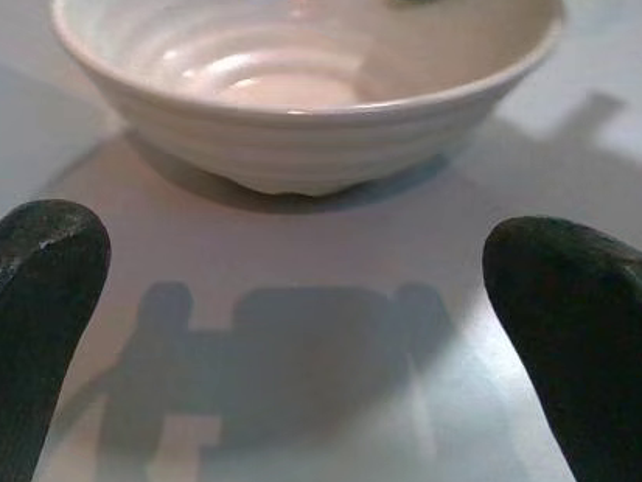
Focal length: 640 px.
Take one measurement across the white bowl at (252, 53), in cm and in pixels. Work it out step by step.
True size: about 12.6 cm
Edges: (72, 53), (546, 53)
Apparent size = 546 - 72 = 474 px
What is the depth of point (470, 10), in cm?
22.6
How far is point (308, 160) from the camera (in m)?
0.167
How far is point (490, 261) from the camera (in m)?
0.102
